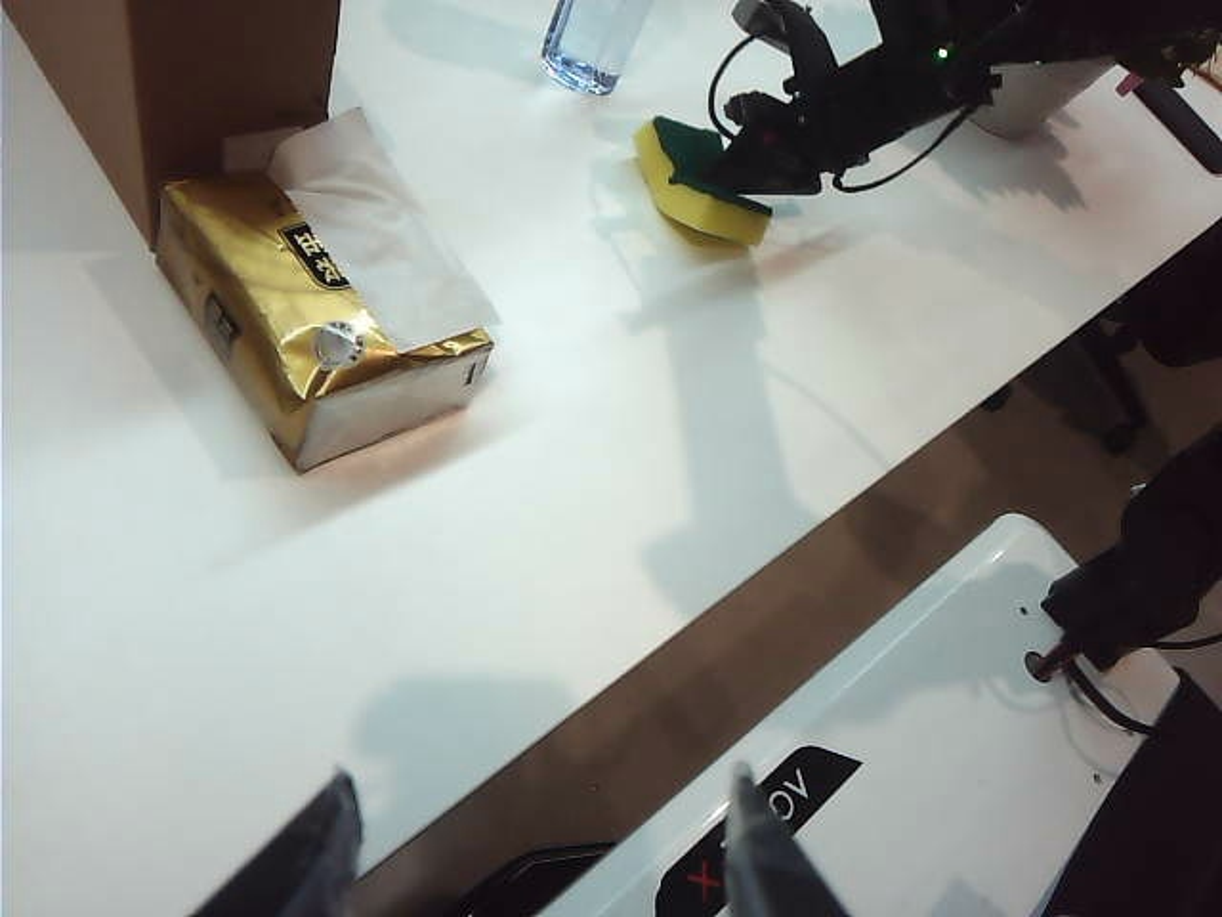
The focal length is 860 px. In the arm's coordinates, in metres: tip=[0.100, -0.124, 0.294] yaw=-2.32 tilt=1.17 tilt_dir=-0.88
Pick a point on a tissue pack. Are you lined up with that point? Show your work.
Tissue pack: at (316, 314)
Going straight down, the gripper lands: below the picture
Error right in the picture ≈ -0.071 m
Error up in the picture ≈ 0.254 m
Picture right, in the arm's axes = (cos(yaw), sin(yaw)) = (cos(-2.32), sin(-2.32)) = (-0.681, -0.732)
Picture up, in the arm's axes = (-sin(yaw), cos(yaw)) = (0.732, -0.681)
Move = error right · picture right + error up · picture up = -0.071 · (-0.681, -0.732) + 0.254 · (0.732, -0.681) = (0.234, -0.121) m
Target = tip + move = (0.100, -0.124) + (0.234, -0.121) = (0.334, -0.245) m
Distance to move = √(0.234² + (-0.121)²) = 0.263 m
Lined up (within 0.02 m)? 0.263 ≥ 0.02, so no
